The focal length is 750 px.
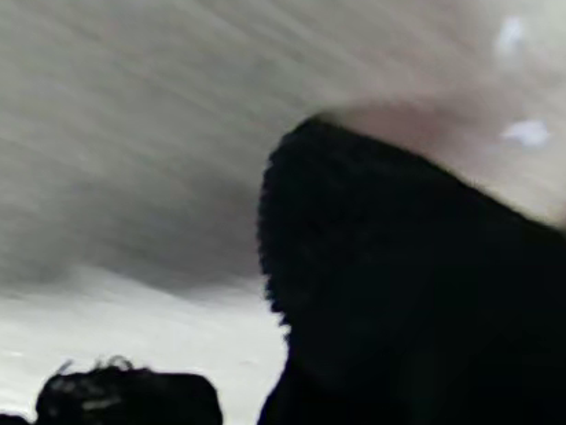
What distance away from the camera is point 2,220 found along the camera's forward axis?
9.7 centimetres

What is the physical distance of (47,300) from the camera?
0.375 feet

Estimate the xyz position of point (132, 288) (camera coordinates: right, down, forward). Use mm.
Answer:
(-23, 12, 116)

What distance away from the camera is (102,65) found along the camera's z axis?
0.264 ft

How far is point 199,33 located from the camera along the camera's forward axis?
80 mm

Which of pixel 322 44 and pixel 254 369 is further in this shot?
pixel 254 369

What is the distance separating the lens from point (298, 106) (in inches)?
3.61

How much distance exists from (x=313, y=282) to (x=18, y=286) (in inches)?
1.90

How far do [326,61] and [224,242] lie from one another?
0.111 feet

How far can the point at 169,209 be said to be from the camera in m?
0.102

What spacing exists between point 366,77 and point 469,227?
0.020 m

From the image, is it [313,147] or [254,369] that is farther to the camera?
[254,369]

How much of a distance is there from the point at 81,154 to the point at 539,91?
5.3 centimetres

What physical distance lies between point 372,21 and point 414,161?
0.017m

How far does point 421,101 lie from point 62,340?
70 millimetres

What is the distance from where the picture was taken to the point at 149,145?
92 mm

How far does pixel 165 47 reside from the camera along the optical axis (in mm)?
80

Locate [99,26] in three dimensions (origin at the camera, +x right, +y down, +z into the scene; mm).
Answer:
(-18, -18, 76)

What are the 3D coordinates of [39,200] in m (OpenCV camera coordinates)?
(-0.032, -0.002, 0.095)

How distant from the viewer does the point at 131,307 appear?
0.120 meters
